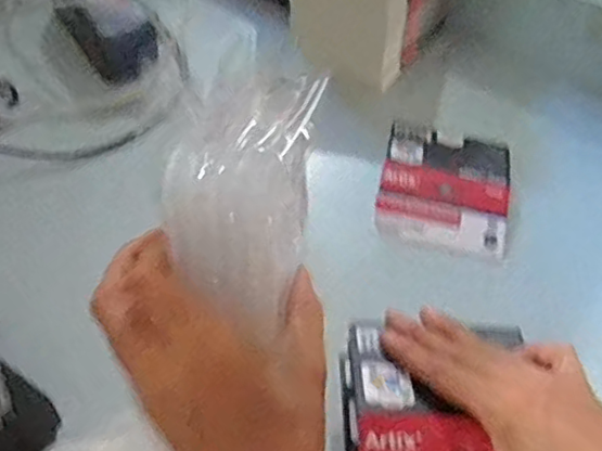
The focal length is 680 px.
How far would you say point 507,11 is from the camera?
62.1 centimetres

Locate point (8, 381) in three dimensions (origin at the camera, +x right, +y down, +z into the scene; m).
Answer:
(-0.162, 0.086, 0.376)

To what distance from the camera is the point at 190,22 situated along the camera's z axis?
0.66 metres

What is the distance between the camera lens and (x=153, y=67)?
0.60 m

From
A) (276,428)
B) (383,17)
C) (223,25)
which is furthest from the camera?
(223,25)

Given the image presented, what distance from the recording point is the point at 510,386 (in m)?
0.33

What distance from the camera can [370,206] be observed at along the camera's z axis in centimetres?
52.0

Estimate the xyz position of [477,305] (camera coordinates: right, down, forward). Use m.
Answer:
(0.128, 0.058, 0.491)

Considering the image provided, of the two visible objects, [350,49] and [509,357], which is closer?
[509,357]

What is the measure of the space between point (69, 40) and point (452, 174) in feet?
1.18

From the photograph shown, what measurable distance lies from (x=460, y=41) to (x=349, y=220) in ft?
0.78

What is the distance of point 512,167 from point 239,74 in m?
0.25

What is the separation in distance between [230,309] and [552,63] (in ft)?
1.53

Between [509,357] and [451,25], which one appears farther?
[451,25]

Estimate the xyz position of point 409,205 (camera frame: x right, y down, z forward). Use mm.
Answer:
(83, -15, 522)

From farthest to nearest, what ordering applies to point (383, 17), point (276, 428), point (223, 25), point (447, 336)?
point (223, 25), point (383, 17), point (447, 336), point (276, 428)

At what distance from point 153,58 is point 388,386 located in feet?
1.20

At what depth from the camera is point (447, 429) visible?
13.36 inches

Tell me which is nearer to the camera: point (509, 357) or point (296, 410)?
point (296, 410)

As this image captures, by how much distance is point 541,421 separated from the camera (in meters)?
0.30

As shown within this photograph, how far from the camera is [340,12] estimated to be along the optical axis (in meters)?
0.59

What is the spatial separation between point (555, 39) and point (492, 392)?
1.332 feet

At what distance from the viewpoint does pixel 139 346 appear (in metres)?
0.28
